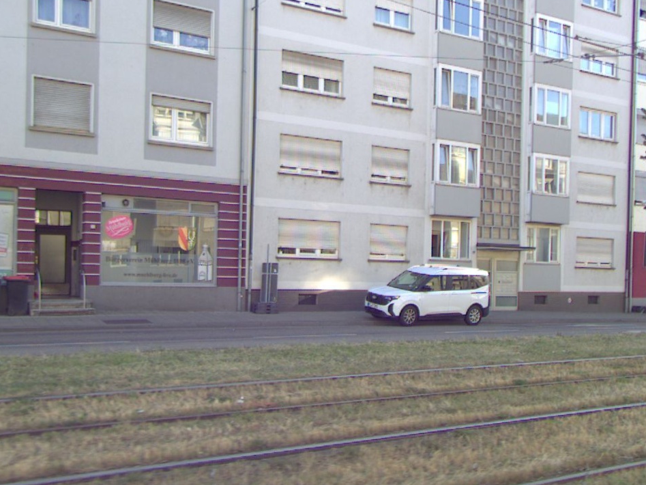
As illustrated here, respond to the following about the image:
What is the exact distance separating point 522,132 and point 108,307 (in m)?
18.4

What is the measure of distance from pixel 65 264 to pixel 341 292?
962cm

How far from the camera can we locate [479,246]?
1088 inches

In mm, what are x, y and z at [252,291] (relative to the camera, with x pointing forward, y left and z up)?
(22404, 2384, -1579)

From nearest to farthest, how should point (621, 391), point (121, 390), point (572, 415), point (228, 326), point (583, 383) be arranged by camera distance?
point (572, 415)
point (121, 390)
point (621, 391)
point (583, 383)
point (228, 326)

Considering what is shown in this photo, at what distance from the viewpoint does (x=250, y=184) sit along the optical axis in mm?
22382

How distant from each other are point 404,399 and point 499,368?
3306 millimetres

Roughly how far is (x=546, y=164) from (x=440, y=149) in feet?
21.8

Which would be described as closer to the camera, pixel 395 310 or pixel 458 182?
pixel 395 310

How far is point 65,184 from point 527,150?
1857 cm

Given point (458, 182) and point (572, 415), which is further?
point (458, 182)

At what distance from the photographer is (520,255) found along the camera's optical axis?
28.7m

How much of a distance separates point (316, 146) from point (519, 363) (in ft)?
46.7

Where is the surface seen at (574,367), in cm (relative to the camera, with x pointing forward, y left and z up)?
(1074, -392, -189)

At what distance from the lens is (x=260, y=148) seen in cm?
2257

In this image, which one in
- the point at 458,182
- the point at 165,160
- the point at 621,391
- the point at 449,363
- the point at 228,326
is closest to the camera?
the point at 621,391

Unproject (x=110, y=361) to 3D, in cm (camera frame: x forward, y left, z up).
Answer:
(995, 324, -174)

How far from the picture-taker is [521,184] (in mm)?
28745

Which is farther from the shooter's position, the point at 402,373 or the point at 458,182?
the point at 458,182

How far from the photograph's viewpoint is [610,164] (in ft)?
104

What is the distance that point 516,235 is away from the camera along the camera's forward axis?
2859 cm

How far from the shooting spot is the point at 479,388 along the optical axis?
866 centimetres

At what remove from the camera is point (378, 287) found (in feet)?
70.4
